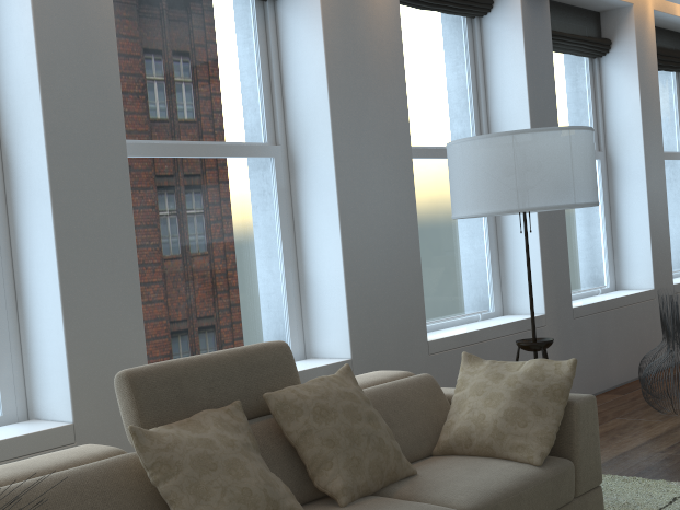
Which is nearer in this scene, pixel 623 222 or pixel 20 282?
pixel 20 282

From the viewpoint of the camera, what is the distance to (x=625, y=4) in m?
8.08

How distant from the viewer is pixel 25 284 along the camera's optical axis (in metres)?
3.94

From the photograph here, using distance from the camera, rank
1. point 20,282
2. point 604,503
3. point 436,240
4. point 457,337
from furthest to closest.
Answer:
1. point 436,240
2. point 457,337
3. point 604,503
4. point 20,282

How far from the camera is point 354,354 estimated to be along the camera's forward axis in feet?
16.9

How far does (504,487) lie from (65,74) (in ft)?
7.62

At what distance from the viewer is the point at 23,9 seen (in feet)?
12.5

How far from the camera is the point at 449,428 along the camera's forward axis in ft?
13.1

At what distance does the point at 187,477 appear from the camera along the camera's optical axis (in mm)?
2910

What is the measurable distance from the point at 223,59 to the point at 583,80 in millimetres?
4070

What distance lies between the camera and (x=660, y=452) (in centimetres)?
535

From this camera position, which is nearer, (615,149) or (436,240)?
(436,240)

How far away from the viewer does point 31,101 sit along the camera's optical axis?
150 inches

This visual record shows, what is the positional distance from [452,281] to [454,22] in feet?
5.85

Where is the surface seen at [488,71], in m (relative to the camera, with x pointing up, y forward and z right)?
(1.28, 6.88, 1.03)

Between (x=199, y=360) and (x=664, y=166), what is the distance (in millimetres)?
6069

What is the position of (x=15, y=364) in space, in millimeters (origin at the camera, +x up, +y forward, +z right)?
(-458, 3971, -1351)

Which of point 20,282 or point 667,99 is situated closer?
point 20,282

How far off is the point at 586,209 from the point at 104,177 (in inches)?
197

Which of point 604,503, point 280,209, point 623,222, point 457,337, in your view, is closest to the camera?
point 604,503

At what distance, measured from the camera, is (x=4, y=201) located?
398cm

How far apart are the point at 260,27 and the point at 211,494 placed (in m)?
3.05

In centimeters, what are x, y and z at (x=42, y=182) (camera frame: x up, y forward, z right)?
(29, 380, -118)
